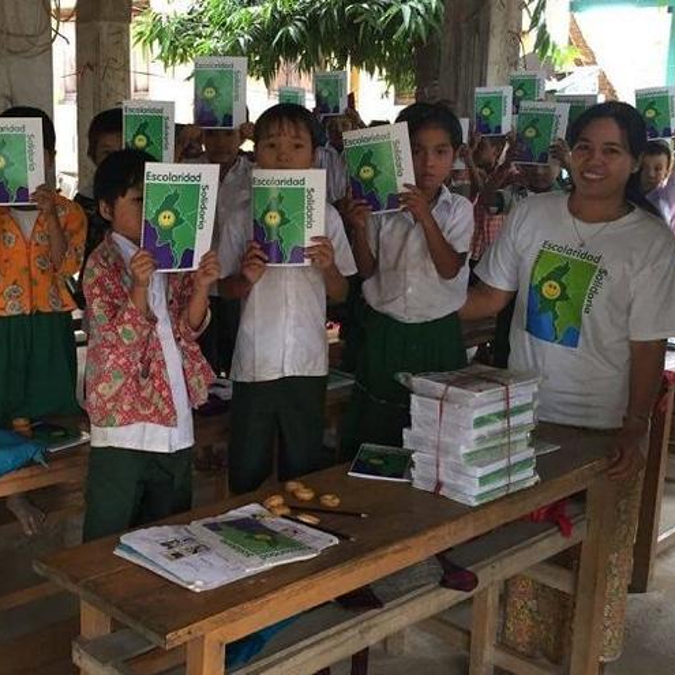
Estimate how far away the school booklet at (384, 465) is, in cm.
243.8
